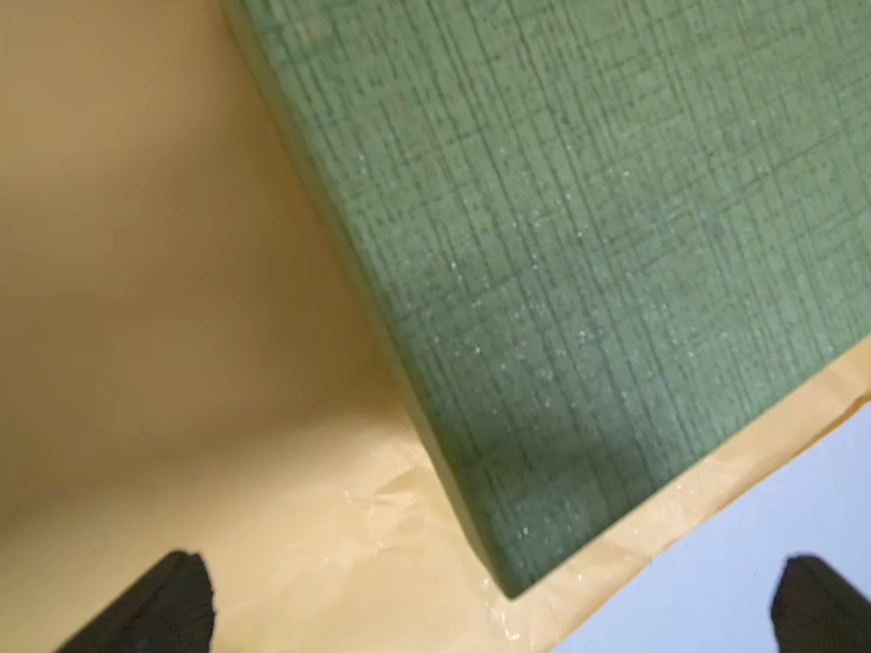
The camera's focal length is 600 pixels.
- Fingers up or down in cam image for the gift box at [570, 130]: up
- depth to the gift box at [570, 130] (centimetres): 11
